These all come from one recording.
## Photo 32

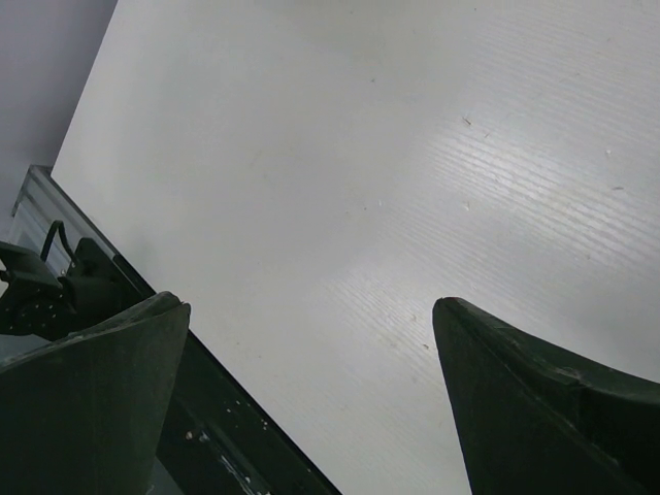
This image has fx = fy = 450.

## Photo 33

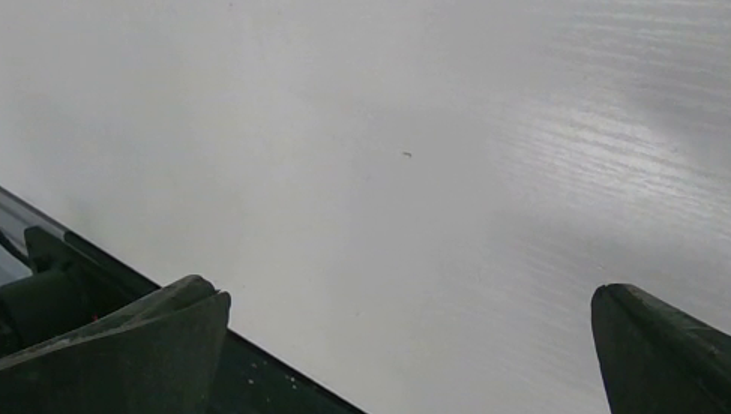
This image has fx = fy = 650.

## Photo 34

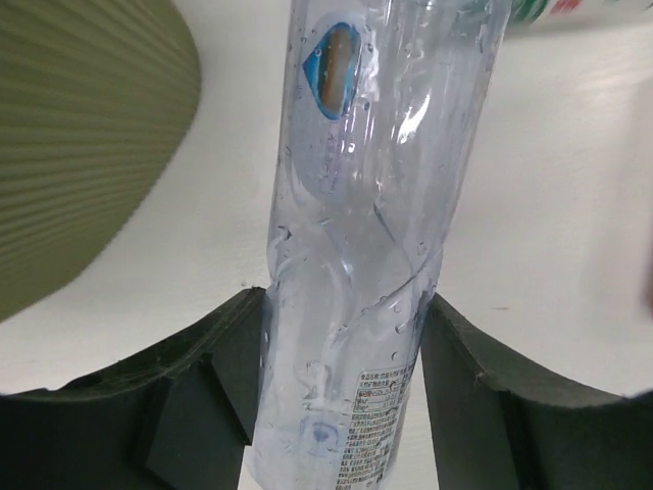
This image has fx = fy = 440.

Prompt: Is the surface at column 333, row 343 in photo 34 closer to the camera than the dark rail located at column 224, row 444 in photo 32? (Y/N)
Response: Y

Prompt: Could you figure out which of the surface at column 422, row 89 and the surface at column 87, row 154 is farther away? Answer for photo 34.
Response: the surface at column 87, row 154

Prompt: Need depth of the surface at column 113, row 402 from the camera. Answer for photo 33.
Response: 9.8 cm

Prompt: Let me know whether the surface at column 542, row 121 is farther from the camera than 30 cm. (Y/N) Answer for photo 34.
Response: N

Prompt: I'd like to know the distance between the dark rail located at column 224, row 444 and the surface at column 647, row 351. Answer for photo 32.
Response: 35.8 cm

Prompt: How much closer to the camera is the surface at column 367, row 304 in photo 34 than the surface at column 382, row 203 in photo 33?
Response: 15.9 cm

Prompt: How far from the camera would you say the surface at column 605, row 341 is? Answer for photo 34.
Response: 25.5 cm

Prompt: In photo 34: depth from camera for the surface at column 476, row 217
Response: 24.6 cm

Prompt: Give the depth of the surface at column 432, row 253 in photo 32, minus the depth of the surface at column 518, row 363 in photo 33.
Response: 8.4 cm

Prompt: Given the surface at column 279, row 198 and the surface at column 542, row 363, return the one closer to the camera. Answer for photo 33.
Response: the surface at column 542, row 363

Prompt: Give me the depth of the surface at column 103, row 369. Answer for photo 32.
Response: 8.8 cm

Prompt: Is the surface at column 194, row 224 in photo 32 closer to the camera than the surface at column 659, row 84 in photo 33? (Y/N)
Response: N

